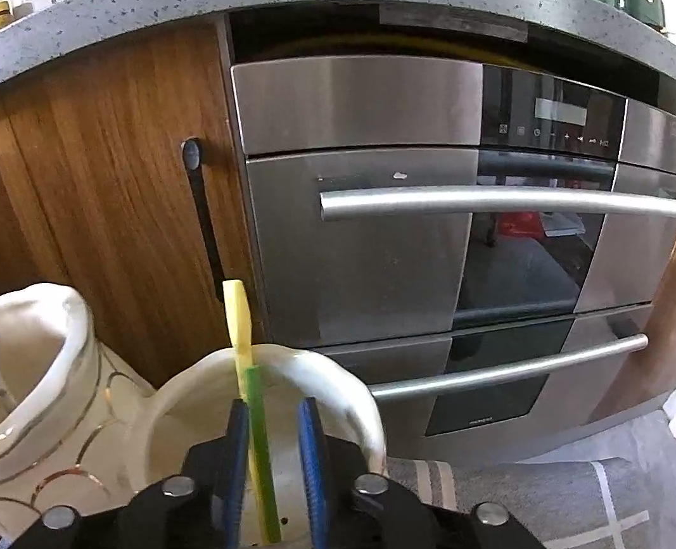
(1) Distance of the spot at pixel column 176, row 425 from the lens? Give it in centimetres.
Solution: 12.0
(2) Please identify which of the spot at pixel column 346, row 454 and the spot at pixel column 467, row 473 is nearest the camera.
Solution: spot at pixel column 346, row 454
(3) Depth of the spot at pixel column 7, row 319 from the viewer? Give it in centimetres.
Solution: 11.1
